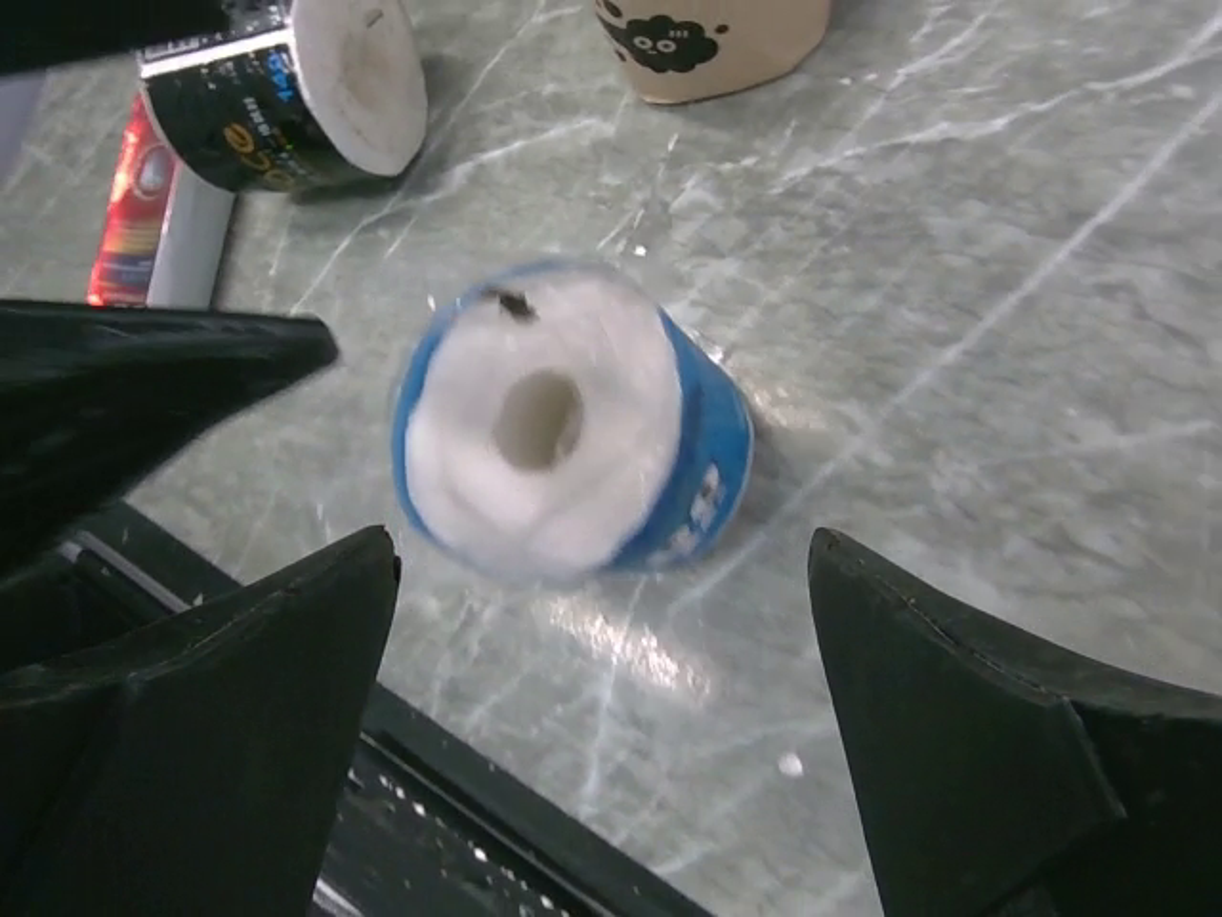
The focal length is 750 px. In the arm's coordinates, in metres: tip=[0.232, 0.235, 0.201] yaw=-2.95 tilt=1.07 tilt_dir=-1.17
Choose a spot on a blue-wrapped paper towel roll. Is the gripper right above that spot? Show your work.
Blue-wrapped paper towel roll: pixel (569, 440)
Going straight down, the gripper lands at: (777, 563)
Offset right in the picture ≈ -0.049 m
Offset up in the picture ≈ 0.040 m
Picture right, in the arm's axes = (cos(yaw), sin(yaw)) = (cos(-2.95), sin(-2.95)) = (-0.982, -0.190)
Picture up, in the arm's axes = (-sin(yaw), cos(yaw)) = (0.190, -0.982)
Move = offset right × picture right + offset up × picture up = -0.049 × (-0.982, -0.190) + 0.040 × (0.190, -0.982) = (0.056, -0.030) m
New position = tip + move = (0.232, 0.235) + (0.056, -0.030) = (0.288, 0.205) m
Length of the move = √(0.056² + (-0.030)²) = 0.064 m
Lined up (within 0.02 m)? 0.064 ≥ 0.02, so no
